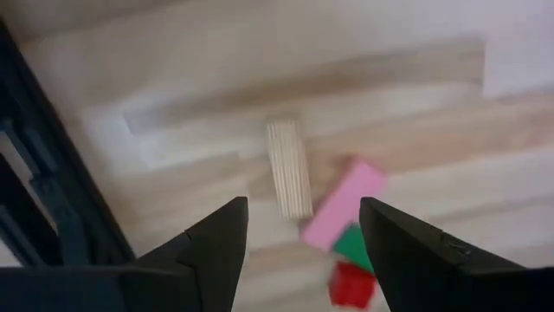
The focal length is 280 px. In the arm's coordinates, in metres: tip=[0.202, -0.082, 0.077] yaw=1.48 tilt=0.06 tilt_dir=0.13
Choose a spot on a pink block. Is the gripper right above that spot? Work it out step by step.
Pink block: pixel (344, 204)
Going straight down, the gripper lands at: (293, 134)
Error right in the image ≈ 0.038 m
Error up in the image ≈ -0.053 m
Image right, in the arm's axes = (cos(yaw), sin(yaw)) = (cos(1.48), sin(1.48)) = (0.091, 0.996)
Image up, in the arm's axes = (-sin(yaw), cos(yaw)) = (-0.996, 0.091)
Move = error right * image right + error up * image up = 0.038 * (0.091, 0.996) + (-0.053) * (-0.996, 0.091) = (0.056, 0.033) m
Target = tip + move = (0.202, -0.082) + (0.056, 0.033) = (0.258, -0.049) m
Distance to move = sqrt(0.056^2 + 0.033^2) = 0.065 m
Lined up (within 0.02 m)? 0.065 >= 0.02, so no
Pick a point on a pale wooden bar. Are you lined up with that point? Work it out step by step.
Pale wooden bar: pixel (288, 169)
Going straight down, the gripper lands at: (293, 134)
Error right in the image ≈ -0.003 m
Error up in the image ≈ -0.026 m
Image right, in the arm's axes = (cos(yaw), sin(yaw)) = (cos(1.48), sin(1.48)) = (0.091, 0.996)
Image up, in the arm's axes = (-sin(yaw), cos(yaw)) = (-0.996, 0.091)
Move = error right * image right + error up * image up = -0.003 * (0.091, 0.996) + (-0.026) * (-0.996, 0.091) = (0.026, -0.005) m
Target = tip + move = (0.202, -0.082) + (0.026, -0.005) = (0.228, -0.087) m
Distance to move = sqrt(0.026^2 + (-0.005)^2) = 0.026 m
Lined up (within 0.02 m)? 0.026 >= 0.02, so no
